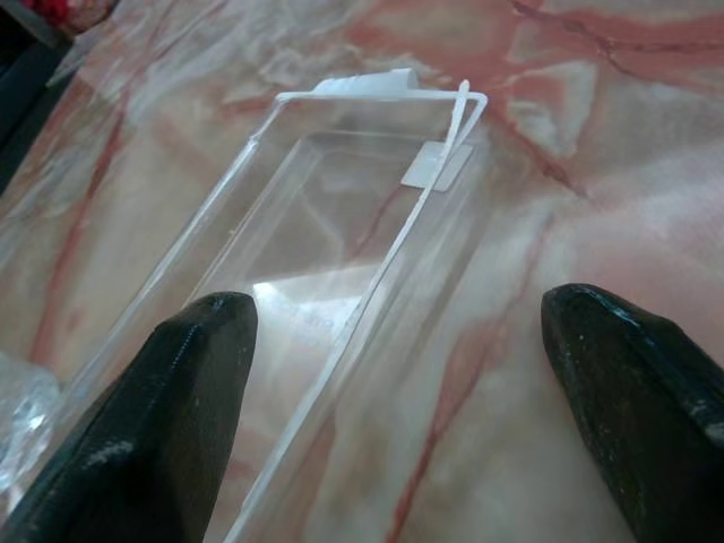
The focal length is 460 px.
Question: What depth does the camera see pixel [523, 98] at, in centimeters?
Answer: 15.5 centimeters

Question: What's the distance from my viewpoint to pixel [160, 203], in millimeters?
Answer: 243 millimeters

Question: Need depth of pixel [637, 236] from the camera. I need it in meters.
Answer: 0.112 meters

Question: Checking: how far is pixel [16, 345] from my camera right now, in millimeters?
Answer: 237 millimeters

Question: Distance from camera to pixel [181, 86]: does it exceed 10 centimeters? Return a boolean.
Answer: true

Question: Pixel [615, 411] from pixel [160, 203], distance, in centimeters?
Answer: 23.3 centimeters

